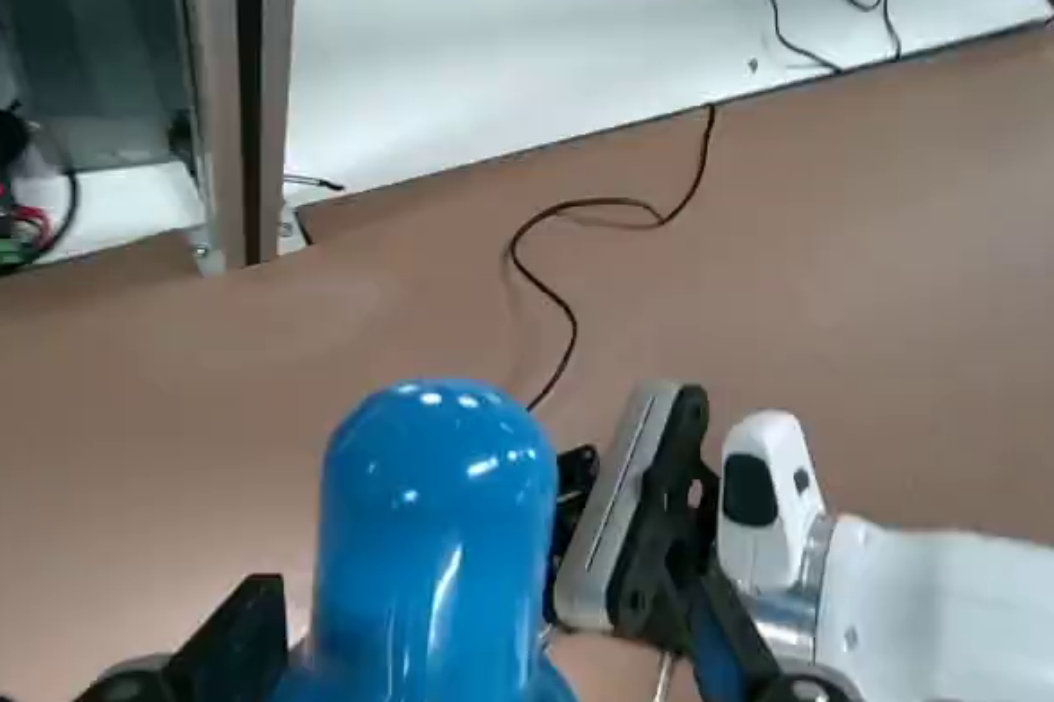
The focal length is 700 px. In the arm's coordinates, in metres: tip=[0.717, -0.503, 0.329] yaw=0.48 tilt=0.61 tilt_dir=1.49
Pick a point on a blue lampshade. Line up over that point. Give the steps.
Blue lampshade: at (435, 532)
Going straight down, the gripper lands at: (494, 585)
Error right in the picture ≈ -0.019 m
Error up in the picture ≈ 0.007 m
Picture right, in the arm's axes = (cos(yaw), sin(yaw)) = (cos(0.48), sin(0.48)) = (0.887, 0.462)
Picture up, in the arm's axes = (-sin(yaw), cos(yaw)) = (-0.462, 0.887)
Move = error right × picture right + error up × picture up = -0.019 × (0.887, 0.462) + 0.007 × (-0.462, 0.887) = (-0.020, -0.003) m
Goal = tip + move = (0.717, -0.503) + (-0.020, -0.003) = (0.697, -0.506) m
Length of the move = √((-0.020)² + (-0.003)²) = 0.02022 m
Lined up to begin with (within 0.02 m)? 0.02022 ≥ 0.02, so no
